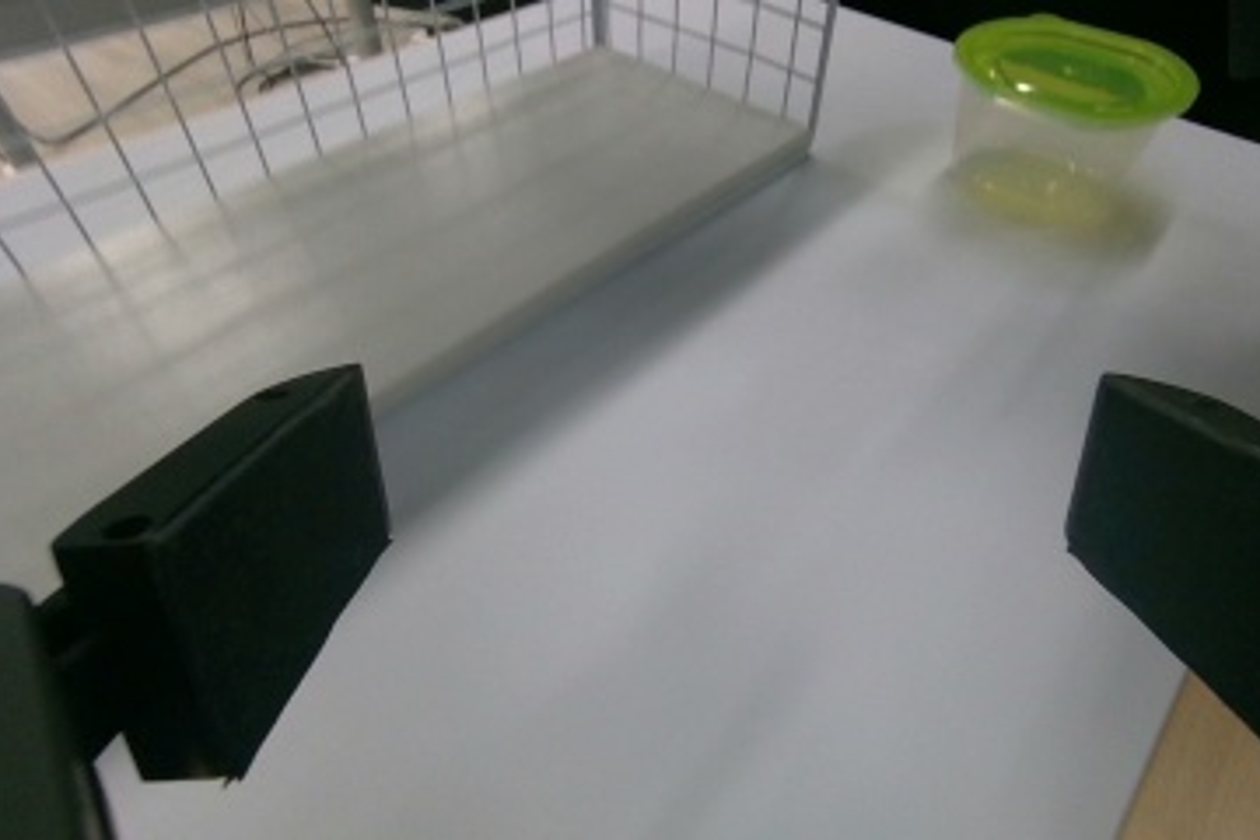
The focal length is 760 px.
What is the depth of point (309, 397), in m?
0.082
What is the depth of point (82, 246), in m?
0.306
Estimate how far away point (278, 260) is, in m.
0.295
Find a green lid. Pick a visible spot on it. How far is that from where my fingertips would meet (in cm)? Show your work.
Where the fingertips would meet: pixel (743, 433), depth ≈ 11.2 cm
Green lid: pixel (1090, 75), depth ≈ 34.7 cm
Forward = object depth - fingertip depth = 34.7 - 11.2 = 23.5 cm
Right of the fingertips ≈ 18.1 cm
Down from the fingertips ≈ -16.1 cm
Distance = sqrt(forward^2 + right^2 + down^2) = sqrt(23.5^2 + 18.1^2 + (-16.1)^2) = 33.8 cm
